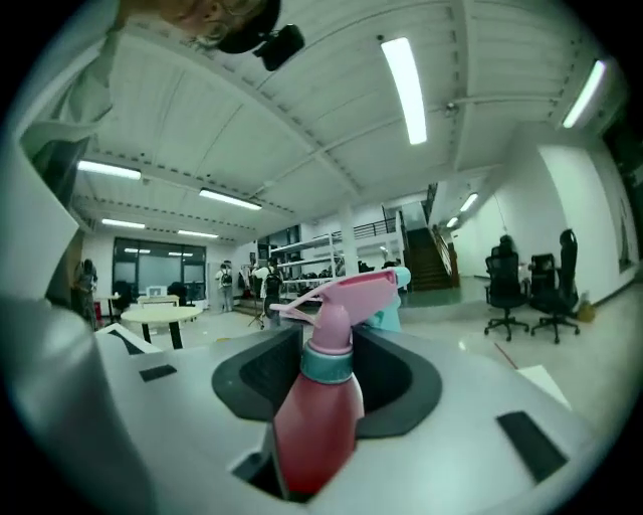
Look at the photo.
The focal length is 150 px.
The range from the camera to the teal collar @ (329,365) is 0.08 metres.
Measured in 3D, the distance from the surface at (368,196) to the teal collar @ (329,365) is 3.68 metres.
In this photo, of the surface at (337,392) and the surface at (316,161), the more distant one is the surface at (316,161).
